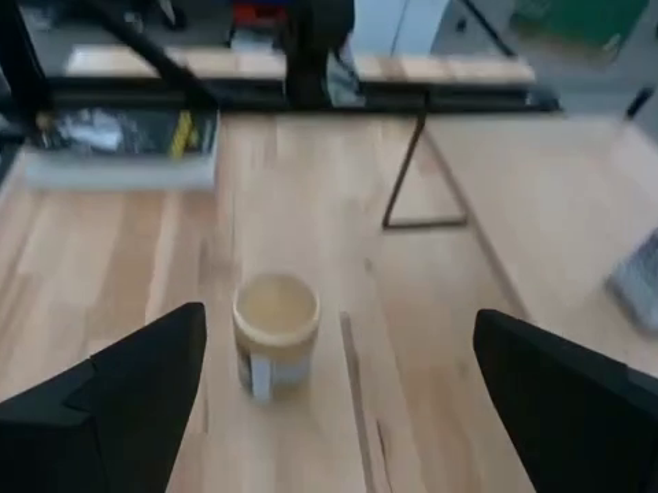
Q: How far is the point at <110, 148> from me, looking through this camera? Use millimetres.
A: Close to 506 millimetres.
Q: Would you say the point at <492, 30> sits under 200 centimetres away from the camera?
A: nope
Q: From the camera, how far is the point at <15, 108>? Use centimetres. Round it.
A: I'd estimate 55 centimetres.
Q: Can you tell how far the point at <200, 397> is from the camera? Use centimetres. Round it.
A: 35 centimetres from the camera.
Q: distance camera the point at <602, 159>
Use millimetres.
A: Somewhere near 377 millimetres.
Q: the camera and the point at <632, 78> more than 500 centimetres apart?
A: nope
